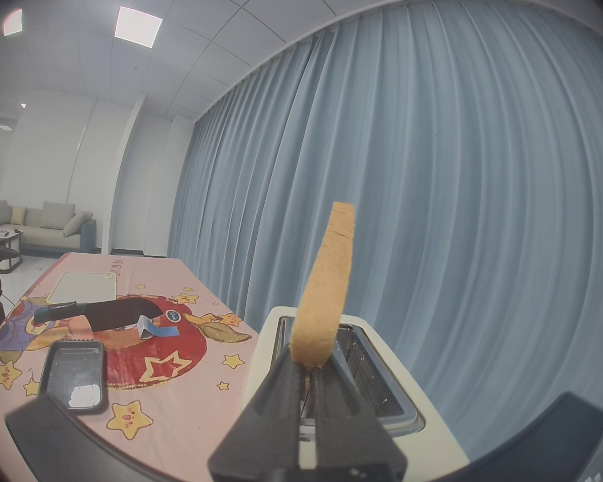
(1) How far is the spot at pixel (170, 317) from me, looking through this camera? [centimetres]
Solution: 38.4cm.
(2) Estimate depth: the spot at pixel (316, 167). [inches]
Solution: 40.3in.
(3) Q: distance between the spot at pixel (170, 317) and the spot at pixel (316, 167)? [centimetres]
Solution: 96.0cm.
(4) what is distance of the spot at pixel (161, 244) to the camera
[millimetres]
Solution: 3156mm.
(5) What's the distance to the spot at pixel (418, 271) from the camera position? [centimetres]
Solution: 62.4cm.
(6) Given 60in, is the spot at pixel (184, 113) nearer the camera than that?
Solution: No.
